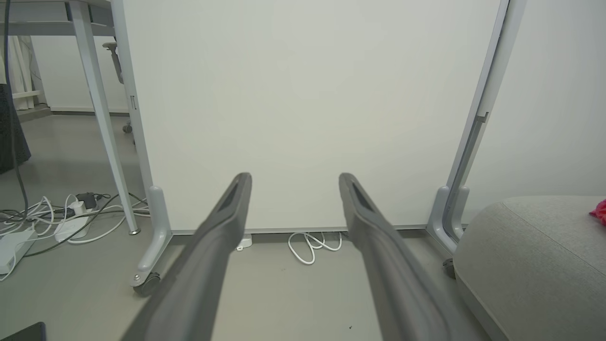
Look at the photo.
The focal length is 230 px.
Question: Give me the depth of the point at (234, 323).
A. 56.9cm
B. 15.8cm
C. 30.0cm
Answer: A.

Question: Give me the depth of the point at (313, 252).
A. 14.4cm
B. 25.6cm
C. 80.8cm
D. 45.4cm
Answer: C.

Question: Give me the depth of the point at (329, 87).
A. 117.6cm
B. 63.4cm
Answer: B.

Question: Give me the depth of the point at (174, 61).
A. 106.4cm
B. 57.3cm
C. 30.9cm
Answer: B.

Question: Give me the depth of the point at (106, 183).
A. 221.2cm
B. 63.8cm
C. 412.0cm
D. 118.8cm
Answer: D.

Question: Give me the depth of the point at (536, 130).
A. 247.1cm
B. 135.4cm
C. 74.2cm
D. 450.8cm
Answer: C.

Question: Please determine how far apart the point at (329, 87) and the point at (174, 61) are.
A. 14.0cm
B. 23.9cm
C. 40.7cm
Answer: C.

Question: How far do you reckon the point at (120, 167) is from the point at (106, 183)?
A. 29.6cm
B. 56.7cm
C. 108.4cm
Answer: B.

